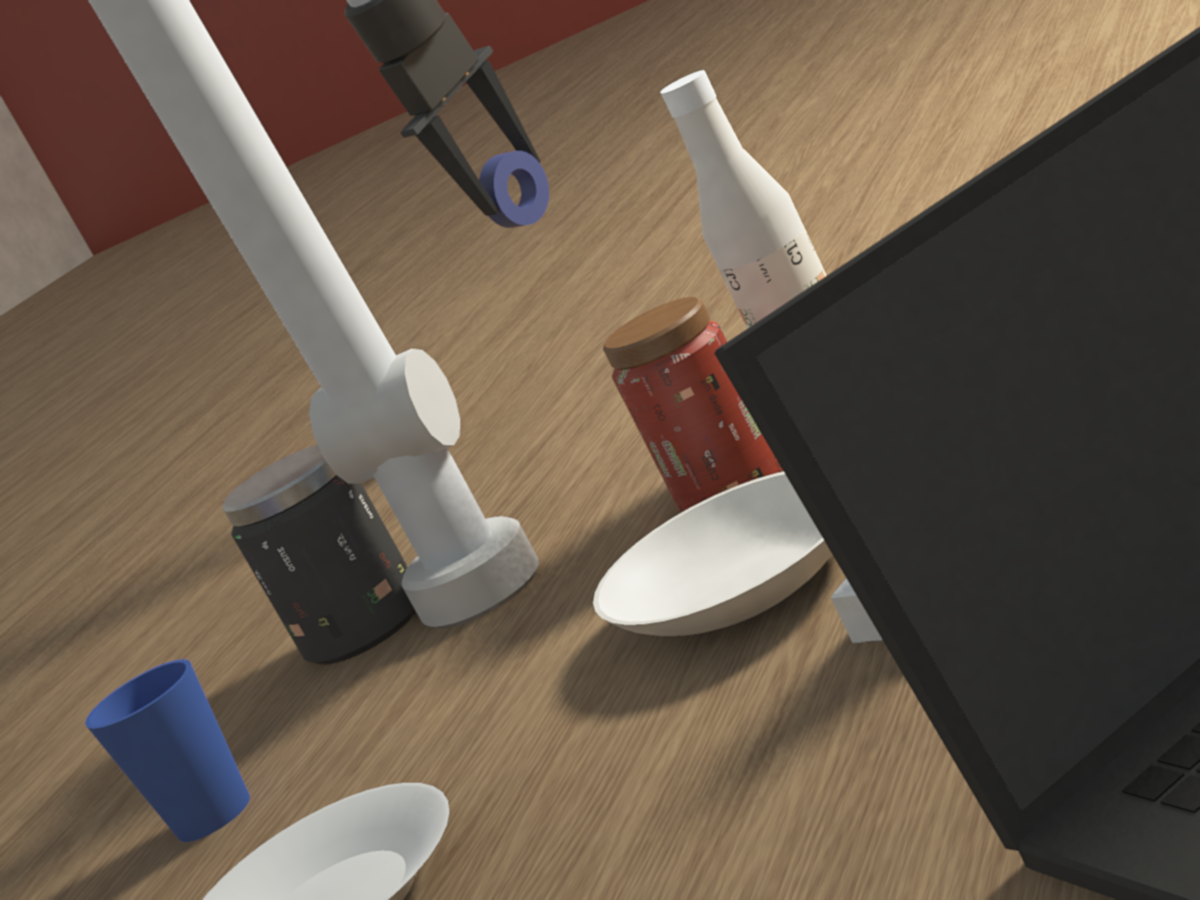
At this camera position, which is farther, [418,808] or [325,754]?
[325,754]

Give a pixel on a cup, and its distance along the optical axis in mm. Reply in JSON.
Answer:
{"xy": [172, 749], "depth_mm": 1070}

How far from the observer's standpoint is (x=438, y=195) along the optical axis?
3110 mm

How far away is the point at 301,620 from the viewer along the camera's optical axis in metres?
1.244

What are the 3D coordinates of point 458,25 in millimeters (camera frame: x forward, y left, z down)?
(4674, 341, -1024)

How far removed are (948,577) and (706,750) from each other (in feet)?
0.789

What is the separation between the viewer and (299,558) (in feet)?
4.019

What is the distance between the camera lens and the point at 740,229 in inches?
47.25

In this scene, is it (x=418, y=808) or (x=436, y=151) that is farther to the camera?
(x=436, y=151)

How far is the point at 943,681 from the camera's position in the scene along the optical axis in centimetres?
68.6

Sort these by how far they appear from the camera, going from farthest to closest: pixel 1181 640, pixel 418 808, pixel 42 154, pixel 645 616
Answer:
pixel 42 154, pixel 645 616, pixel 418 808, pixel 1181 640

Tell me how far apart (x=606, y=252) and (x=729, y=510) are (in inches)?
38.87

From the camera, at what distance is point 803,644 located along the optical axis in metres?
0.954

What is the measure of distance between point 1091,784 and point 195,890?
0.523 m

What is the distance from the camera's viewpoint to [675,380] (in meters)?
1.137

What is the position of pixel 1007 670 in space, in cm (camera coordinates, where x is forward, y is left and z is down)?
(69.7, -14.7, 7.9)

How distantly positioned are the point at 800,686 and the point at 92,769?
1.920ft

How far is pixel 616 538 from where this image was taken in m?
1.223
